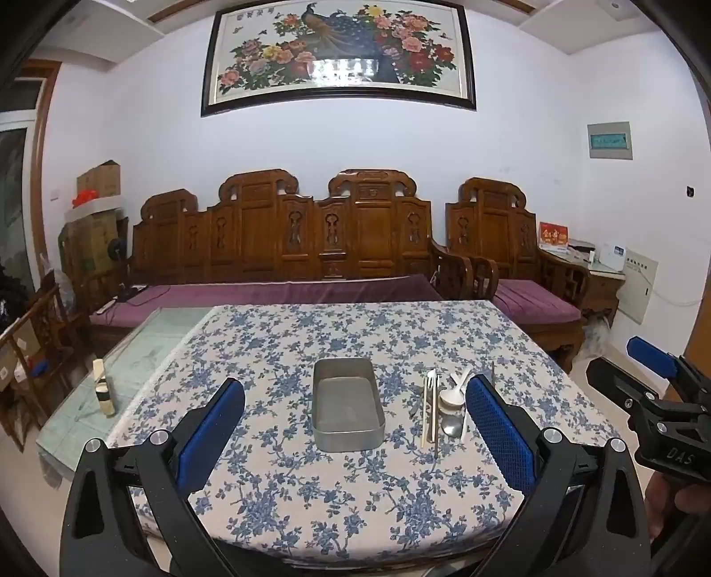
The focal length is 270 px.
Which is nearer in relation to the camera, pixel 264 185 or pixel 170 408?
pixel 170 408

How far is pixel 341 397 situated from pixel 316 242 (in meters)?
1.183

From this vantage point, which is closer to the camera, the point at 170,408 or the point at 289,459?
the point at 289,459

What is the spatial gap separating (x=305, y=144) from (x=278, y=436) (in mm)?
1560

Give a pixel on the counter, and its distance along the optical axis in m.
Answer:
(275, 488), 0.334 m

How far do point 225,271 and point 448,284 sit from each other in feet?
4.268

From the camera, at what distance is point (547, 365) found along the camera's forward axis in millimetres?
591

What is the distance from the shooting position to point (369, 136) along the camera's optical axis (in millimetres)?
1424

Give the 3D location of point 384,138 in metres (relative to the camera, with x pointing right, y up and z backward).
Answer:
(0.178, 0.985, -1.430)

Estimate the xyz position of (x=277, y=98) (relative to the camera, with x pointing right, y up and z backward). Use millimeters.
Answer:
(-482, 1260, -1296)

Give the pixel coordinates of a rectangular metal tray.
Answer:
(347, 437)

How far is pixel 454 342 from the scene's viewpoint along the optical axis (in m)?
0.730

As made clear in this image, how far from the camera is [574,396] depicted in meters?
0.467

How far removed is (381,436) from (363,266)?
4.096ft

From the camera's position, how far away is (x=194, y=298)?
1328 millimetres

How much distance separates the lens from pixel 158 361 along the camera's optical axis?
2.023 ft

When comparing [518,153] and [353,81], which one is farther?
[518,153]

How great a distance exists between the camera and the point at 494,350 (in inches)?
26.77

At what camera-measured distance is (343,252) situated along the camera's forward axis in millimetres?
1575
